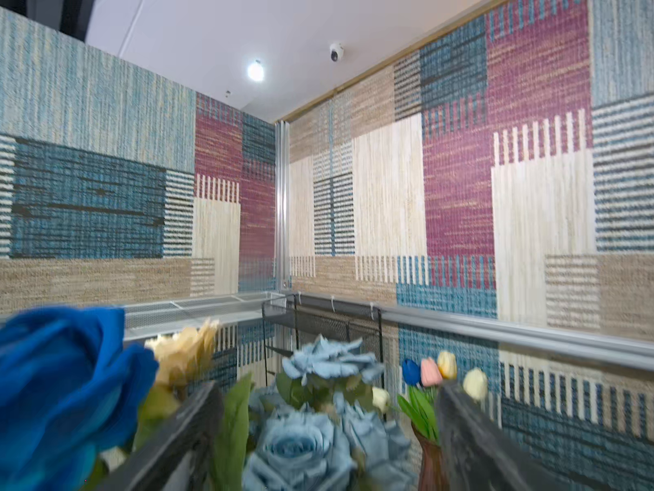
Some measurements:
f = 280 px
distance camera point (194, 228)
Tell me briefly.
Estimated at 759 mm.
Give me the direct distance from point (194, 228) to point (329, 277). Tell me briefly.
Somewhere around 399 mm.
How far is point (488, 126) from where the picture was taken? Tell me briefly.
524 mm or so.
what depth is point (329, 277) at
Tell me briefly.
The camera is 825 mm from point (329, 277).
